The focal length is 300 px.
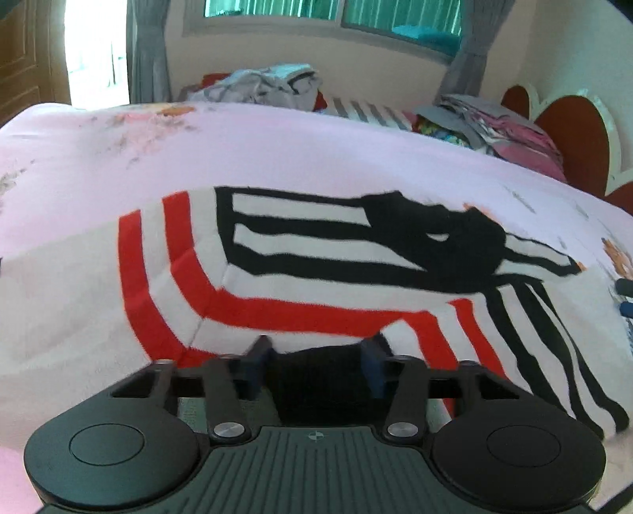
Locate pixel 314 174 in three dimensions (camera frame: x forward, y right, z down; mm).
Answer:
(276, -2, -95)

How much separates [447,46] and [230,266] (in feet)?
6.754

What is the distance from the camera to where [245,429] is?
0.200 ft

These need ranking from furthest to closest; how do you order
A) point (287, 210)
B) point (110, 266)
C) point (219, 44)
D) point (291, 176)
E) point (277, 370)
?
point (219, 44) > point (291, 176) > point (287, 210) > point (110, 266) > point (277, 370)

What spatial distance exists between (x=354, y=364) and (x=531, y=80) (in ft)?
6.781

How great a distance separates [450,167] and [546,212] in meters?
0.181

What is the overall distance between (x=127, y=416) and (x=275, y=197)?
0.204m

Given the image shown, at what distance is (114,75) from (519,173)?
12.460ft

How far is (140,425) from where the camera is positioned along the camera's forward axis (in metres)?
0.054

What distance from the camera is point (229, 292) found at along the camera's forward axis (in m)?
0.169

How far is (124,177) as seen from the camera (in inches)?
9.22

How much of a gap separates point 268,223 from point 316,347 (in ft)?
0.338

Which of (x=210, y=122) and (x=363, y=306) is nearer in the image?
(x=363, y=306)

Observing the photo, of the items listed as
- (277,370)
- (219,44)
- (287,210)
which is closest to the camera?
(277,370)

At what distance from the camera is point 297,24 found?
119.6 cm

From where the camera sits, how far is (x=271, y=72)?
1107mm

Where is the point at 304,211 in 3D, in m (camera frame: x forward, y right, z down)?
(0.230, -0.010, -0.049)

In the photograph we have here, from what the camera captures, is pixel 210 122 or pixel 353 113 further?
pixel 353 113

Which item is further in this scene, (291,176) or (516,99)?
(516,99)

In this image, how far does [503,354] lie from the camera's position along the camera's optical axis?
159 mm

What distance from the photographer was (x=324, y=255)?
0.204 metres

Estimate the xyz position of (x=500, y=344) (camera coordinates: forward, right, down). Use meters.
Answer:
(0.165, 0.123, 0.047)

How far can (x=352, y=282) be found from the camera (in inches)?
7.54
